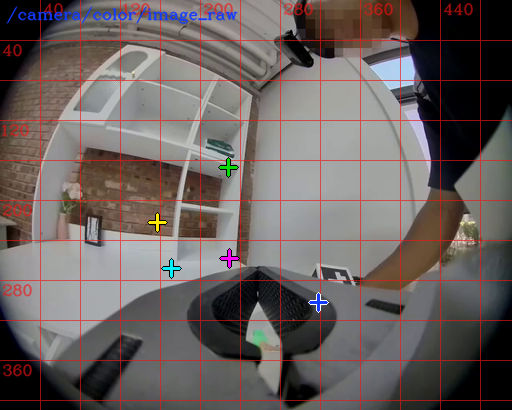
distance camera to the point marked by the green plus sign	0.650 m
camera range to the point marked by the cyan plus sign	0.367 m
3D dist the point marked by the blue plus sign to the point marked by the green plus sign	0.685 m
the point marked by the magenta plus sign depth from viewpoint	0.613 m
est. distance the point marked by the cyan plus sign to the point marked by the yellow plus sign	0.425 m
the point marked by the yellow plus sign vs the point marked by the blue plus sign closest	the point marked by the blue plus sign
